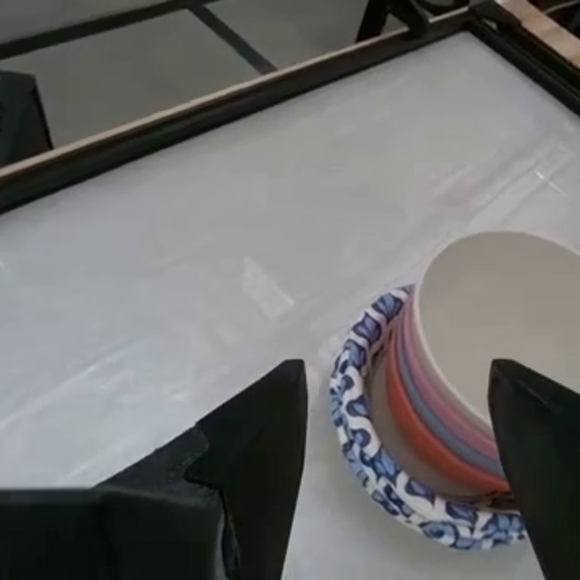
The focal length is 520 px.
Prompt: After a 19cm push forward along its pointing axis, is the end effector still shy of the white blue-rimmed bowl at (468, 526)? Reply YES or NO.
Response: NO

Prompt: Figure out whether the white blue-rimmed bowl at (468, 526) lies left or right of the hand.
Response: right

